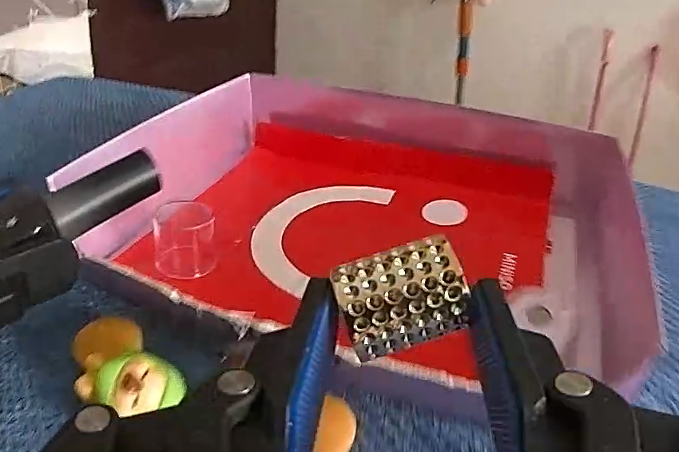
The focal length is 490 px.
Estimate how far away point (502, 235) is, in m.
0.326
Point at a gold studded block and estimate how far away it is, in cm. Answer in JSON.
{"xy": [400, 283], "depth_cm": 11.1}
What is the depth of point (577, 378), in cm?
7.6
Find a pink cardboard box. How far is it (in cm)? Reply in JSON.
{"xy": [627, 243], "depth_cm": 25.0}
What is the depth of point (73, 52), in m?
0.731
